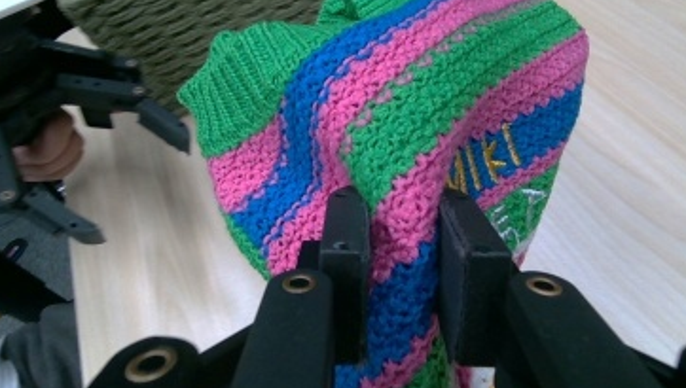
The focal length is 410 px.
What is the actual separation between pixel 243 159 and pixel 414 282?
0.246ft

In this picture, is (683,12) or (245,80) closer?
(245,80)

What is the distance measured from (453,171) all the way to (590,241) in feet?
0.575

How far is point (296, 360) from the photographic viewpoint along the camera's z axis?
5.2 cm

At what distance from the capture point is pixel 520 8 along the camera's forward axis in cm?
12.3

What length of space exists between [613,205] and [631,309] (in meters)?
0.062

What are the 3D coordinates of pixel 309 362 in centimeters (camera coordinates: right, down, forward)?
(-0.4, 2.1, 5.2)

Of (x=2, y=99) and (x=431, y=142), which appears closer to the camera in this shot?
(x=431, y=142)

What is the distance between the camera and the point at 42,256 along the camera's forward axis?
48.90 inches

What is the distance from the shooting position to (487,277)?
7.0cm

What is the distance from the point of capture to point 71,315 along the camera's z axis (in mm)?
420

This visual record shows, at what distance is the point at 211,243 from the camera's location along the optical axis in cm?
30.2

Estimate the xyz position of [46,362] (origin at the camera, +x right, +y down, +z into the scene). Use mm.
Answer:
(-275, 157, 392)

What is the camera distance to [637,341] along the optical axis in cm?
20.6

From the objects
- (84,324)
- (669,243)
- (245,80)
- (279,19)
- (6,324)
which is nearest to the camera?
(245,80)

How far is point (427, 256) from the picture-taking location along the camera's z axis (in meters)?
0.086

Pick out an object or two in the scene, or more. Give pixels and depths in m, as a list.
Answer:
- hat (410, 141): 0.090 m
